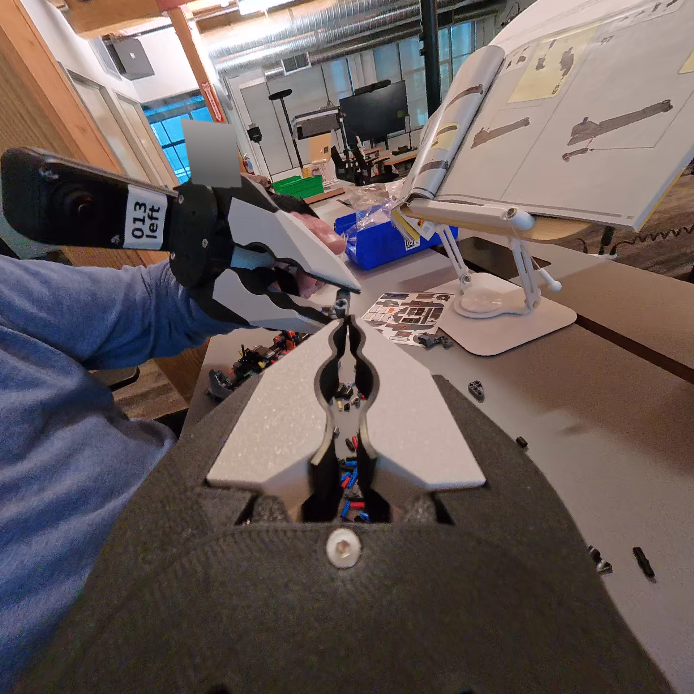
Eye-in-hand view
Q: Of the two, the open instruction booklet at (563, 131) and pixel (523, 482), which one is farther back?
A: open instruction booklet at (563, 131)
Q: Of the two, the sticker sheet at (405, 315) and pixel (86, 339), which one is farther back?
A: sticker sheet at (405, 315)
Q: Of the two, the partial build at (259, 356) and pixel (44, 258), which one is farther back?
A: pixel (44, 258)
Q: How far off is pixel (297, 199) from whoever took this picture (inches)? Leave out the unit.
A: 8.1
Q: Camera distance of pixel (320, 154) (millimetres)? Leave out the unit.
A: 2289
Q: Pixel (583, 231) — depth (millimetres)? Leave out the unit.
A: 265
